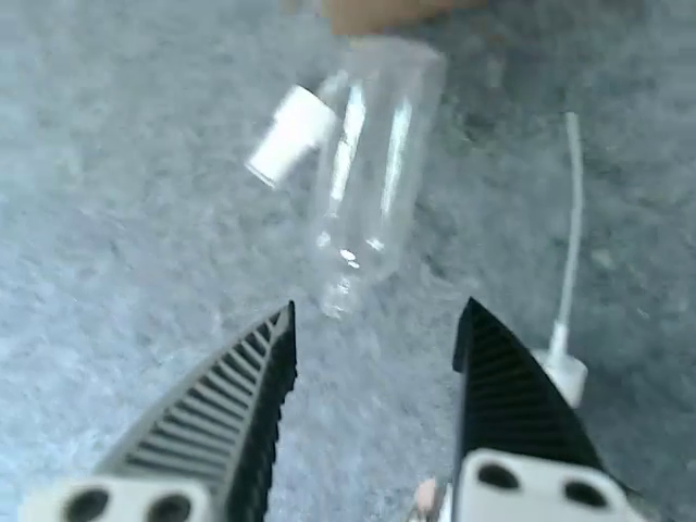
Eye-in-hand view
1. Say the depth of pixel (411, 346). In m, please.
0.230 m
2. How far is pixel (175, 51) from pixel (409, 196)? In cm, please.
13.2 cm
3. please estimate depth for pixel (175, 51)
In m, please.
0.237 m
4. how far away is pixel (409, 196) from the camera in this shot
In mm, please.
222 mm
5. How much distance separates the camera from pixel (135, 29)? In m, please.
0.240 m
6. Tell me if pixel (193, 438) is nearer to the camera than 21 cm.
yes
